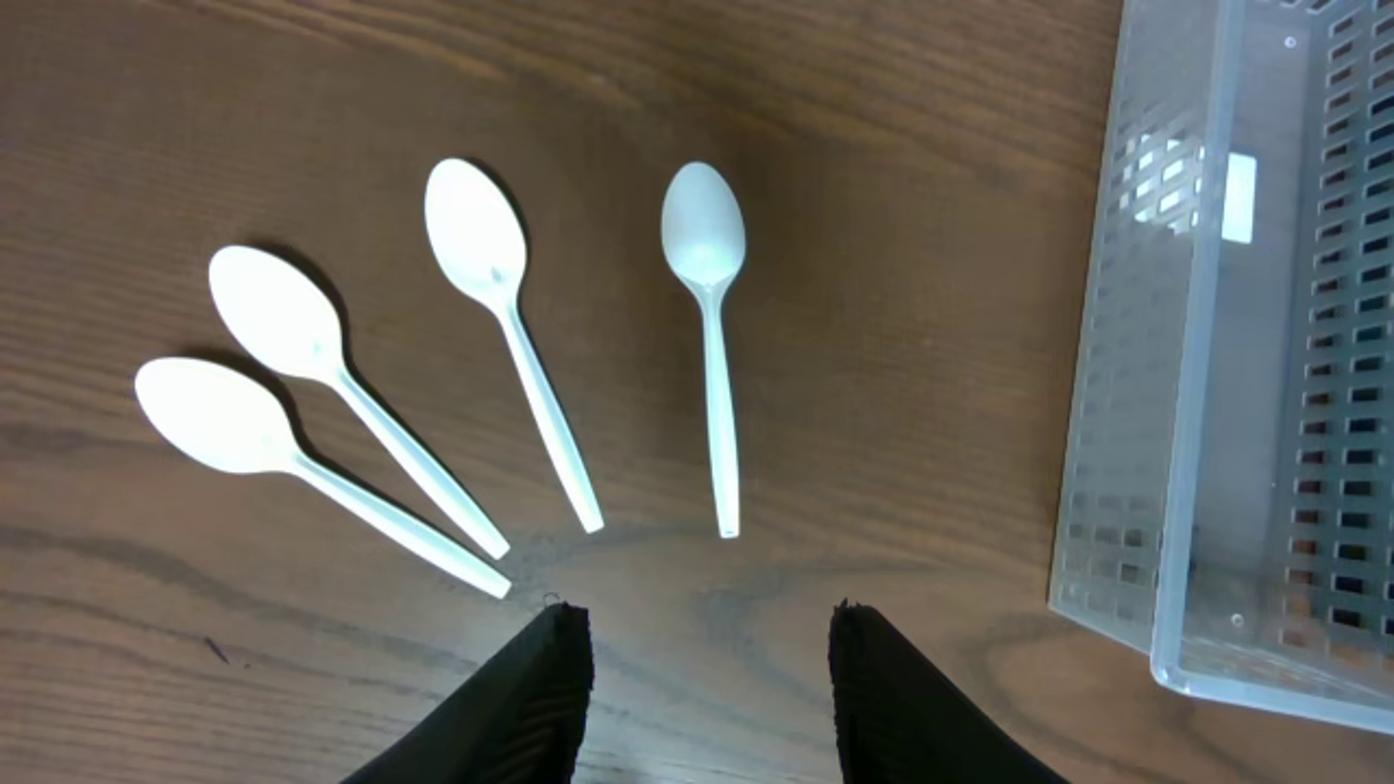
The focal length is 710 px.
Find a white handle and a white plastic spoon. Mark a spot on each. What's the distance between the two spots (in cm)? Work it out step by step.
White handle: at (408, 532), depth ≈ 29.3 cm
White plastic spoon: at (471, 218), depth ≈ 30.7 cm
Gap across the image ≈ 13.5 cm
Depth gap = 30.7 − 29.3 = 1.4 cm
Distance = √(gap across the image² + depth gap²) = √(13.5² + 1.4²) = 13.6 cm
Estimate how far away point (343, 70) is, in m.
0.316
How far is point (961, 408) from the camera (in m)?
0.323
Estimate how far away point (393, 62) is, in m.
0.319
